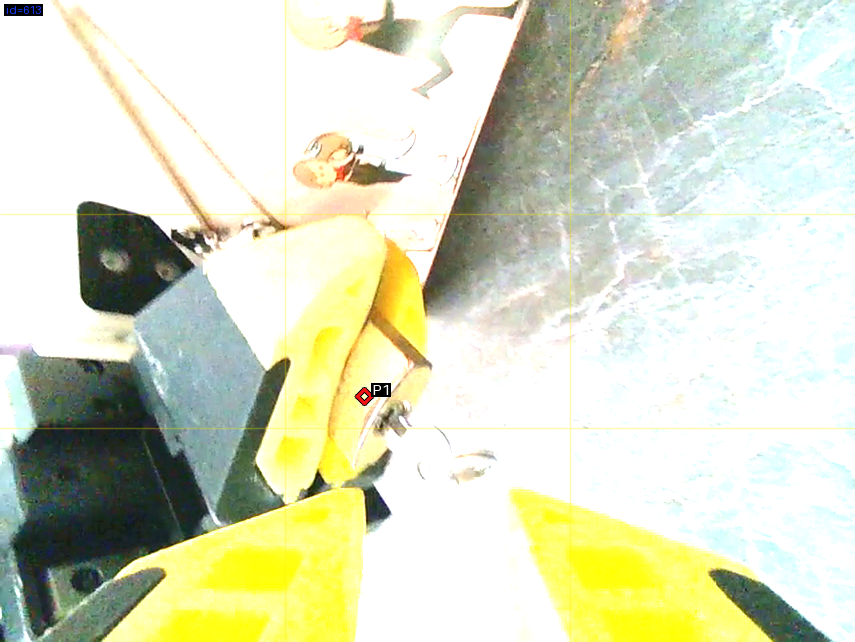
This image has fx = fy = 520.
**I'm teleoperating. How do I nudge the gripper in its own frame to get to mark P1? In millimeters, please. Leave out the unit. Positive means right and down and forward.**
(-16, -5, 29)

